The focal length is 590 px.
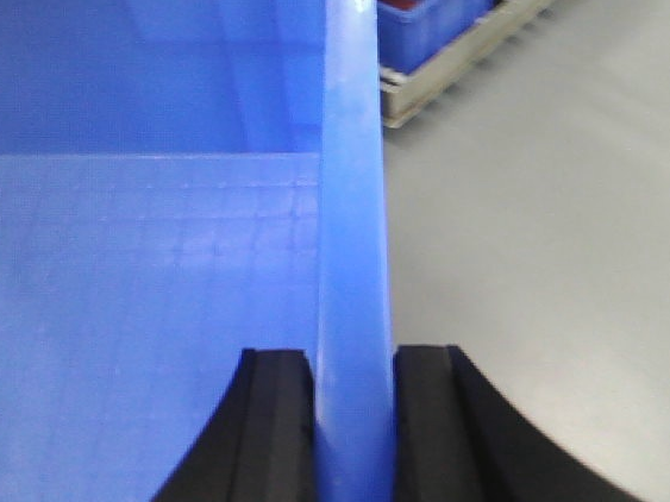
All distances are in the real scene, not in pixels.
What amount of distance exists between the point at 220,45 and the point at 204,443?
0.755 ft

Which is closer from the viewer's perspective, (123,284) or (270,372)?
(270,372)

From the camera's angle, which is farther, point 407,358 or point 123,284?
point 123,284

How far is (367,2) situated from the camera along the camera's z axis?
15.8cm

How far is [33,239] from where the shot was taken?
32.7 cm

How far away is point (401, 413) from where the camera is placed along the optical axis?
9.7 cm

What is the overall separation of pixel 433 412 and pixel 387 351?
17mm

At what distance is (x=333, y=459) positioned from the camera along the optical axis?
100 millimetres

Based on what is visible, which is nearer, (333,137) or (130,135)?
(333,137)

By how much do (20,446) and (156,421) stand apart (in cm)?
6.4

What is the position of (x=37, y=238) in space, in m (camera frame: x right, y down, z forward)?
(-0.162, -0.007, 0.326)

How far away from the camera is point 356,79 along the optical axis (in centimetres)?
12.7

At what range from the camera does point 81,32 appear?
10.22 inches

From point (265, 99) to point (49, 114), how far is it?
131 mm

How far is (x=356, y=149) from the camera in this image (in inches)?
4.64

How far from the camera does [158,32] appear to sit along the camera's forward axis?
270mm

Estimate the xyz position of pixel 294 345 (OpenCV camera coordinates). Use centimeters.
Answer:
(-2.0, 4.6, 29.2)

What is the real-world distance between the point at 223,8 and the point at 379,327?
0.212m

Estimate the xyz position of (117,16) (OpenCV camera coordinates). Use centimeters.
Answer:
(-10.2, -11.1, 27.5)

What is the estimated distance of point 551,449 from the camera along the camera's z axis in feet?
0.258

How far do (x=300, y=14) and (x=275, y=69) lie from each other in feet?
0.087
